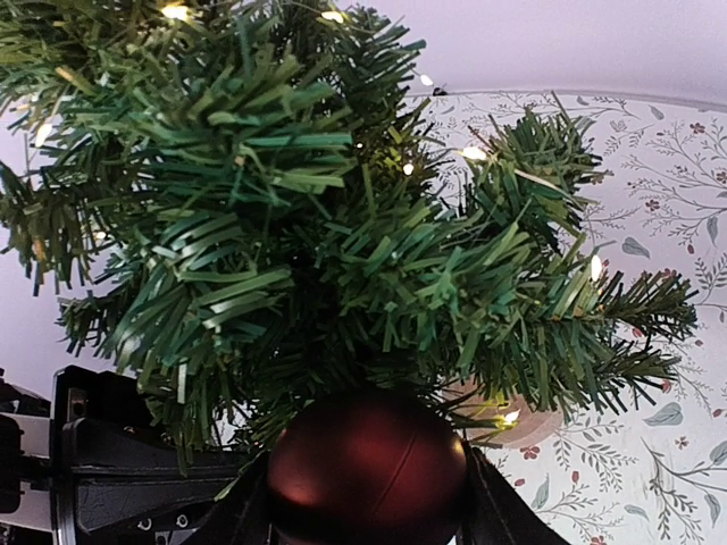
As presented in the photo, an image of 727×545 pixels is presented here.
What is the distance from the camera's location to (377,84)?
114 mm

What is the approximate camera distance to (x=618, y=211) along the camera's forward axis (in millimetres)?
337

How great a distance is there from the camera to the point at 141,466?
10.9cm

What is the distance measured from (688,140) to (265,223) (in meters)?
0.460

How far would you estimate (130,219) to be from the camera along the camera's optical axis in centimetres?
8.8

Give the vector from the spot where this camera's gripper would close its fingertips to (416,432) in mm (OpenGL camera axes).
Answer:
(9, 20, 22)

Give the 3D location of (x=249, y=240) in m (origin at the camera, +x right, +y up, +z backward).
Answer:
(-0.026, 0.007, -0.083)

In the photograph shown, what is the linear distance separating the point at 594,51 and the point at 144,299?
0.544 metres

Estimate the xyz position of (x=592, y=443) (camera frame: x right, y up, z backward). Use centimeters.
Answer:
(18.7, -14.3, -26.0)

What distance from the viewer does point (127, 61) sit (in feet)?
0.220

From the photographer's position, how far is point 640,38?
31.8 centimetres

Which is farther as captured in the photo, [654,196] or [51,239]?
[654,196]

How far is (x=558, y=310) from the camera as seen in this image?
8.6cm

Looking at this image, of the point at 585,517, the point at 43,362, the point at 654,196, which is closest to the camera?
the point at 585,517

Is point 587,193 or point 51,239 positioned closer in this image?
point 51,239

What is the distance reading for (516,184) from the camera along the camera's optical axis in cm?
9.8

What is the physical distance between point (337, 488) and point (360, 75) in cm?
11.6

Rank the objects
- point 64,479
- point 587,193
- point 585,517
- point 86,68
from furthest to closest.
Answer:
1. point 587,193
2. point 585,517
3. point 64,479
4. point 86,68

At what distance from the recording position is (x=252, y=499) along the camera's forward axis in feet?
0.233

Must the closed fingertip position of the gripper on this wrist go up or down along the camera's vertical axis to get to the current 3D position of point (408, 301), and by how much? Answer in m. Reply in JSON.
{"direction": "up", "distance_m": 0.045}

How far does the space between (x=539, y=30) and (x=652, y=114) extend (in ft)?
0.607

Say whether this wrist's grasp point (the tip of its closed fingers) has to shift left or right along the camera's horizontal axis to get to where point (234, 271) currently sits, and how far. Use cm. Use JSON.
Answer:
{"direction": "left", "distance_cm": 3.0}

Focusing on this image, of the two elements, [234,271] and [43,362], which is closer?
[234,271]

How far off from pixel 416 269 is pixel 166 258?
5.8 centimetres

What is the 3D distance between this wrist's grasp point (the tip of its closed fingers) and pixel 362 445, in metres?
0.031

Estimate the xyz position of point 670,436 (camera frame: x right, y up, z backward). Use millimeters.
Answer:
(240, -131, -219)

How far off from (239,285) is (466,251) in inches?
1.89
